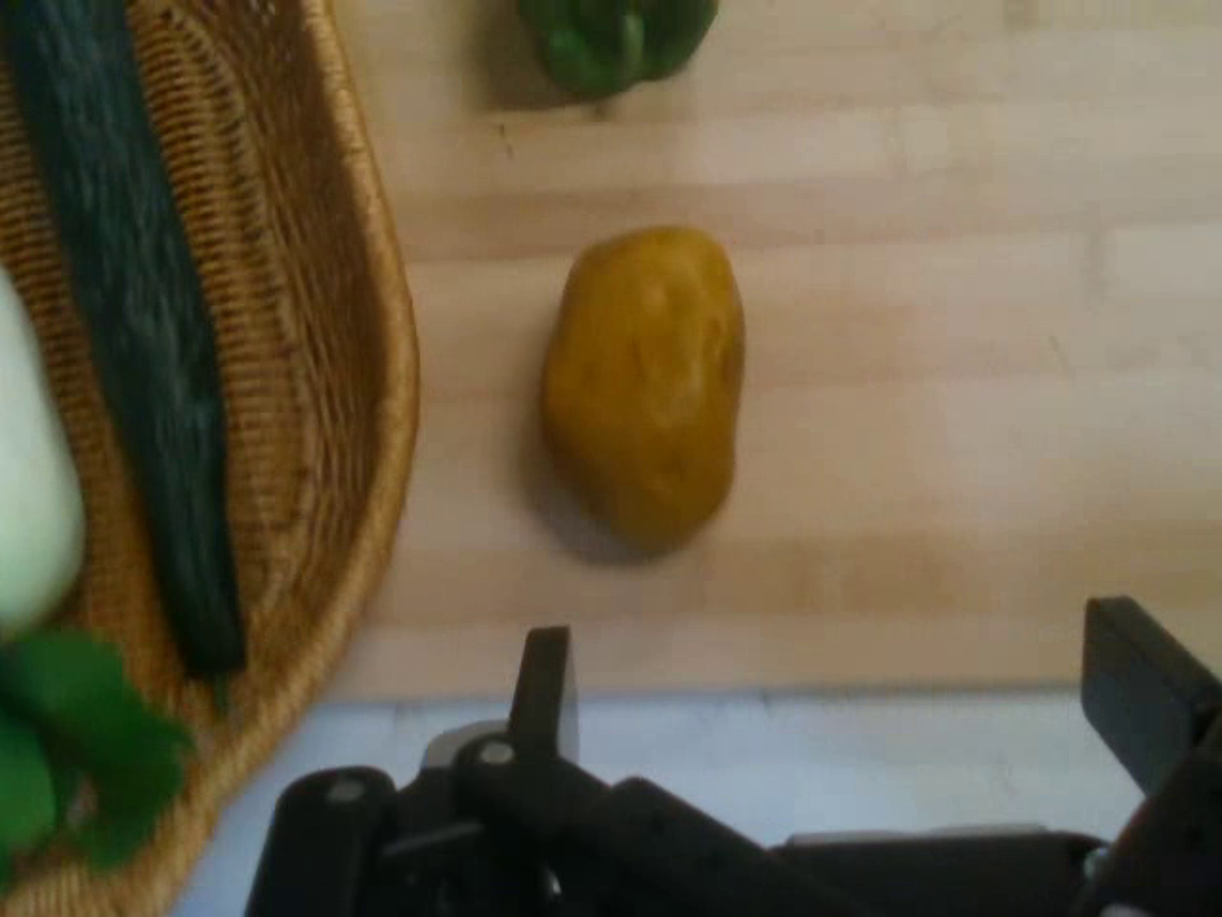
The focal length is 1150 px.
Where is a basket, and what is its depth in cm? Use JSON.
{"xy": [373, 381], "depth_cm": 34.6}
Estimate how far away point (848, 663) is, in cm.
34.4
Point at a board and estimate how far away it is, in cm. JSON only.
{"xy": [955, 478], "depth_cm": 35.7}
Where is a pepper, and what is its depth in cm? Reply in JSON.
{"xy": [615, 41], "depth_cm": 36.8}
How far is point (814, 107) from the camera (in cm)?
39.1
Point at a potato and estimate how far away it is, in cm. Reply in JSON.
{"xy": [646, 388], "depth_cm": 31.9}
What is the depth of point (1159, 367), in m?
0.362
